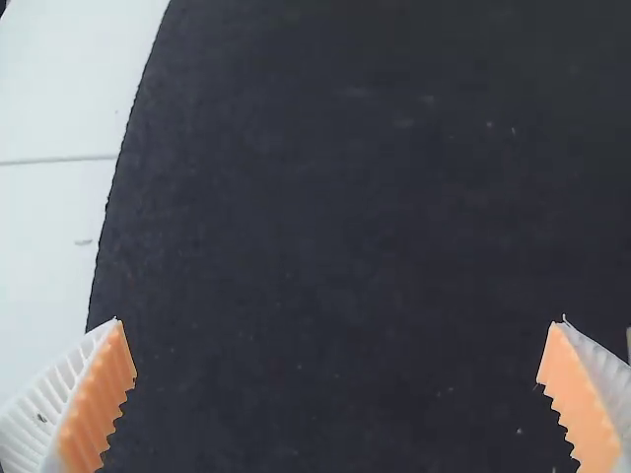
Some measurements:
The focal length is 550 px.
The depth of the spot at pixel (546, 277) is 36 cm.
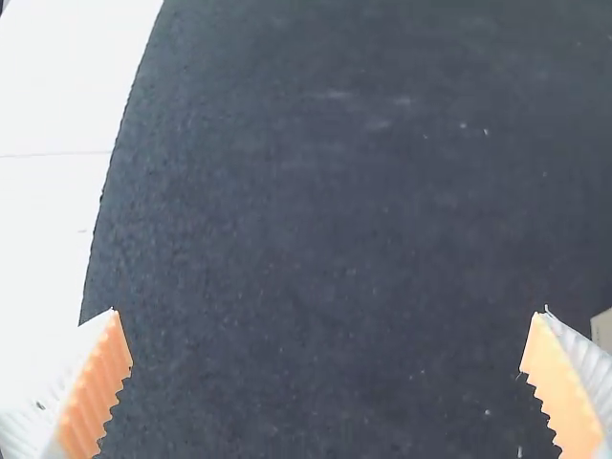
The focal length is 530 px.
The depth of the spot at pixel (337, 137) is 41 cm.
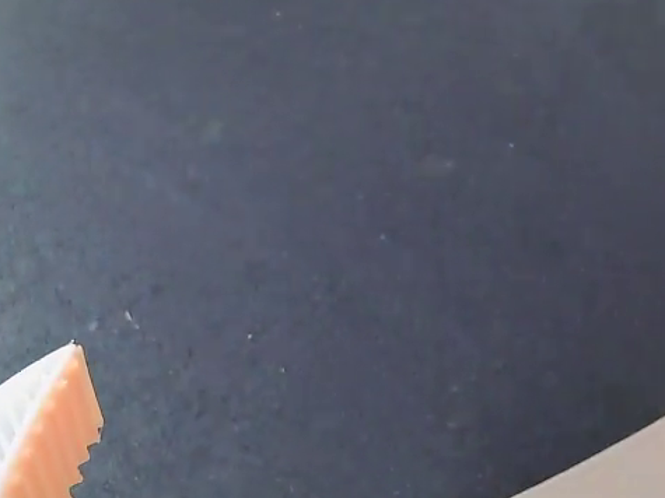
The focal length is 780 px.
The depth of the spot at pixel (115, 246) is 37 cm.
